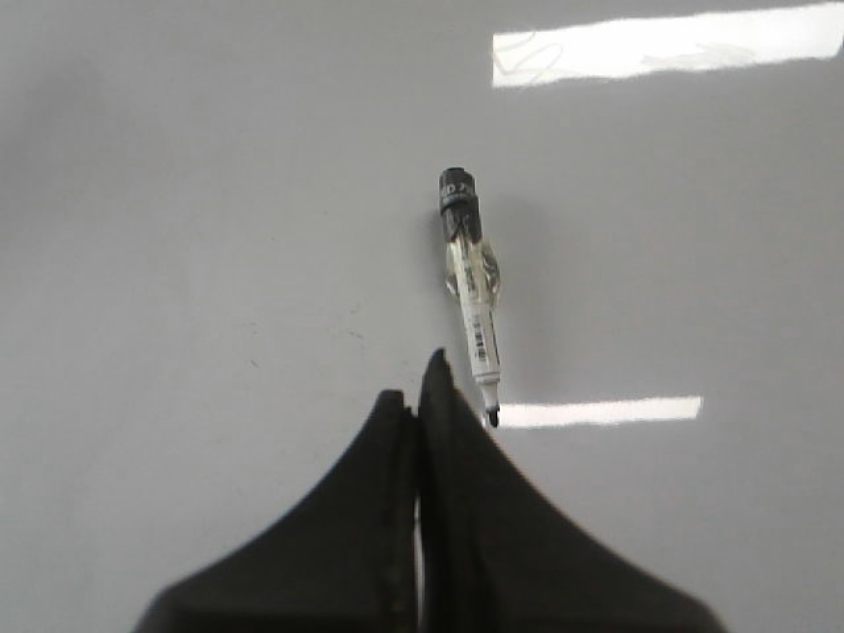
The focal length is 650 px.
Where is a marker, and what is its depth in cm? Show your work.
Position in the image: (472, 277)
Edge pixels: (463, 169), (484, 408)
Apparent size = √((484 - 463)² + (408 - 169)²) = 240 px
True size ≈ 12.8 cm
Distance = focal length × true size / apparent size = 650 × 12.8 / 240 = 34.7 cm
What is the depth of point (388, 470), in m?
0.090
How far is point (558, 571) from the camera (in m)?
0.065
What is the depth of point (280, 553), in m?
0.067
